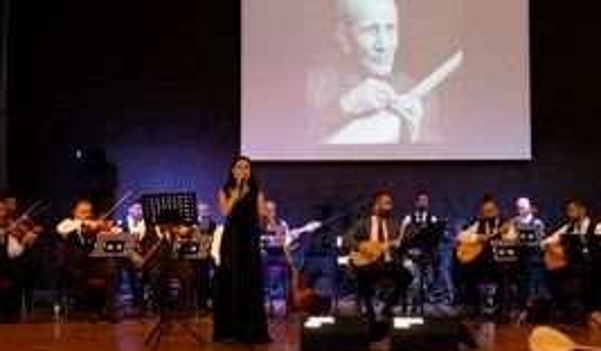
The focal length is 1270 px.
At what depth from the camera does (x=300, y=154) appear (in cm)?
1531

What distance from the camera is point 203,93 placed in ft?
53.6

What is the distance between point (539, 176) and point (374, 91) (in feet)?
8.03

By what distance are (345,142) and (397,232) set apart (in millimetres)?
2603

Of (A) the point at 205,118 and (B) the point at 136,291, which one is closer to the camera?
(B) the point at 136,291

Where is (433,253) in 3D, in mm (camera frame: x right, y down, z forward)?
(1329, 776, 12725)

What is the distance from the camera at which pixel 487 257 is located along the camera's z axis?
502 inches

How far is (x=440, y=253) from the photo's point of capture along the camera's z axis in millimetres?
15158

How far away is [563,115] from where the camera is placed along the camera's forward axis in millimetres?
16068

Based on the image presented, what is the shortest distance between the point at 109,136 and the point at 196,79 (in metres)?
1.34

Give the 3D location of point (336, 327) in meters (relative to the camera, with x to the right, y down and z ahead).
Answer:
(0.26, 1.10, 9.22)

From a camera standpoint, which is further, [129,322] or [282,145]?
[282,145]

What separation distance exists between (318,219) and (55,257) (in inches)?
136

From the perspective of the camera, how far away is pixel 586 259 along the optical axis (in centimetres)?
1294

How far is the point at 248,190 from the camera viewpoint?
9.79 metres

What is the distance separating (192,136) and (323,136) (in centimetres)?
195

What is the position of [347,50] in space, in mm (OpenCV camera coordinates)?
(565, -1491, 15189)

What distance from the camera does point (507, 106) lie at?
15.2m

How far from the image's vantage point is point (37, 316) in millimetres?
12944

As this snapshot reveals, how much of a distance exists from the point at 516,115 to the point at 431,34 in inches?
55.4

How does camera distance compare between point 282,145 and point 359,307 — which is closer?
point 359,307
